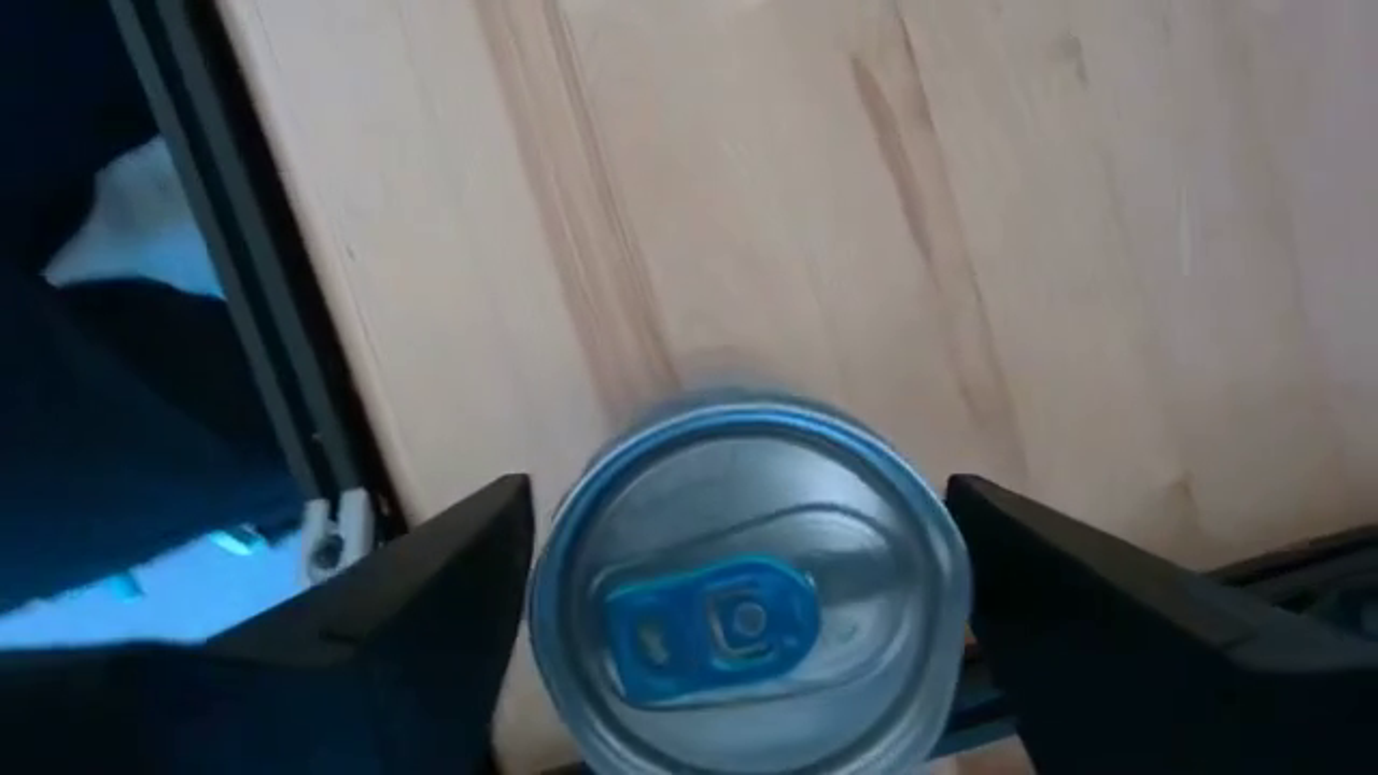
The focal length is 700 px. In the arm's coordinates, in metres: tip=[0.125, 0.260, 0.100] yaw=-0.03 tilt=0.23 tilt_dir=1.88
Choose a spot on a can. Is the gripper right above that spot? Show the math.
Can: pixel (754, 578)
Where the gripper would land: (754, 507)
Offset right in the image ≈ -0.001 m
Offset up in the image ≈ 0.002 m
Image right, in the arm's axes = (cos(yaw), sin(yaw)) = (cos(-0.03), sin(-0.03)) = (1.000, -0.030)
Image up, in the arm's axes = (-sin(yaw), cos(yaw)) = (0.030, 1.000)
Move = offset right × image right + offset up × image up = -0.001 × (1.000, -0.030) + 0.002 × (0.030, 1.000) = (-0.001, 0.002) m
New position = tip + move = (0.125, 0.260) + (-0.001, 0.002) = (0.124, 0.262) m
Length of the move = √((-0.001)² + 0.002²) = 0.002 m
Lined up (within 0.02 m)? 0.002 < 0.02, so yes
